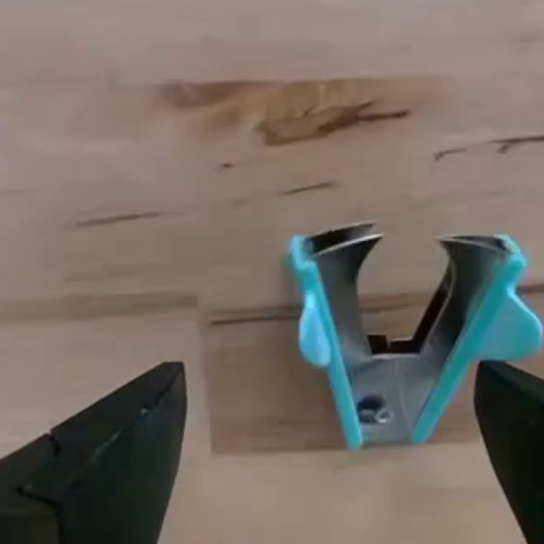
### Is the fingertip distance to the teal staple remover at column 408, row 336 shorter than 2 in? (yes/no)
Yes.

